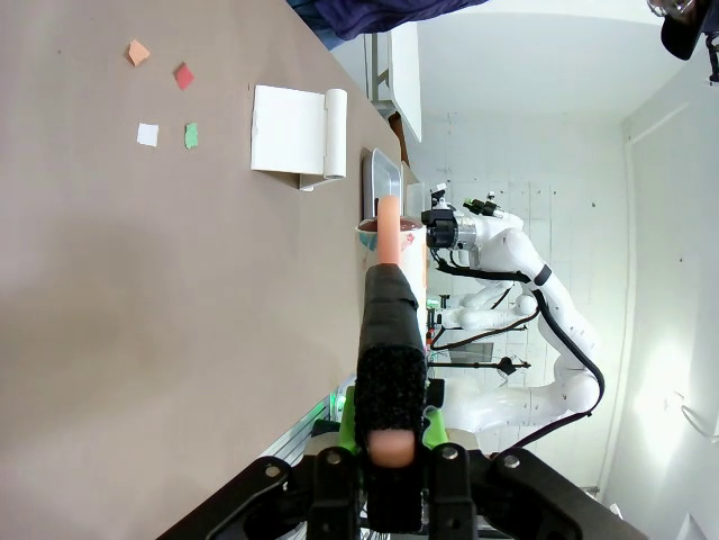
1. Which lies at the greater depth: the table located at [169, 336] or pixel [27, 264]?
[1] pixel [27, 264]
[2] the table located at [169, 336]
2
2. How far off is the scraps located at [182, 75] from whoever took this picture?
[1] 167 mm
[2] 310 mm
2
3. Say the depth of pixel [294, 113].
[1] 449 mm
[2] 94 mm
[3] 205 mm
[4] 43 mm
1
4. Range to pixel [88, 298]?
[1] 233 mm
[2] 458 mm
1
5. Out of pixel [78, 520] and pixel [401, 457], which one is the farther away?
[1] pixel [401, 457]
[2] pixel [78, 520]
2
6. Tell me how far into the scene pixel [108, 296] sits, measured from the camera.
[1] 158 mm
[2] 251 mm
[3] 398 mm
[4] 632 mm
2
7. what's the real distance pixel [88, 298] to pixel [401, 457]
[1] 239 mm
[2] 118 mm
1
